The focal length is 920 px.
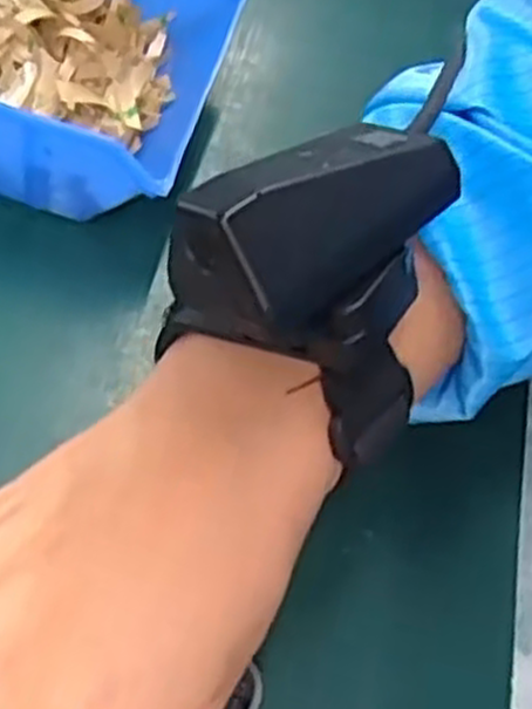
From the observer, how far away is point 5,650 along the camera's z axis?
0.21 m

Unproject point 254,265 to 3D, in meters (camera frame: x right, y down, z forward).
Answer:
(-0.002, -0.018, 0.188)

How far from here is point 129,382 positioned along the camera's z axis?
1.064 ft

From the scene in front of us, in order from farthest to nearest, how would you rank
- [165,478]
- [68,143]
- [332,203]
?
[68,143]
[165,478]
[332,203]

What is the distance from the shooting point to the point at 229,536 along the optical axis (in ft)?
0.74

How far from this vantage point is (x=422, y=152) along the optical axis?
216 millimetres

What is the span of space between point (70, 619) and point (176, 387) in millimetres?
58

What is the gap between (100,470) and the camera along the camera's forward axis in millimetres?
233

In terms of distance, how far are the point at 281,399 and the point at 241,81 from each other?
215 mm

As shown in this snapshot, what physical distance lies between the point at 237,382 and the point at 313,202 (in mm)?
55

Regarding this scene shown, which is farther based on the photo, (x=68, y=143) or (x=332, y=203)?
(x=68, y=143)

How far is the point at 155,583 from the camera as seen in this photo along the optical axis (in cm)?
22.0

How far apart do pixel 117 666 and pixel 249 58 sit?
0.28m

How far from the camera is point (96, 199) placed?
1.087 ft

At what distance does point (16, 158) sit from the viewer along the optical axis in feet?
1.04

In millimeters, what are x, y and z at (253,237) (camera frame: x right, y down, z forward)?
(-3, -24, 188)

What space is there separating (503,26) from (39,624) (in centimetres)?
21.5

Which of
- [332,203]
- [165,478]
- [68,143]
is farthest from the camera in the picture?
[68,143]

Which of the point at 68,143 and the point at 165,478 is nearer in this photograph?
the point at 165,478

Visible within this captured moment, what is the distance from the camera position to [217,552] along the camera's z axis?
0.737ft

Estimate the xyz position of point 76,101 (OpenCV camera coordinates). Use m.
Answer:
(-0.070, -0.094, 0.329)

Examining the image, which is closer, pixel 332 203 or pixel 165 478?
pixel 332 203
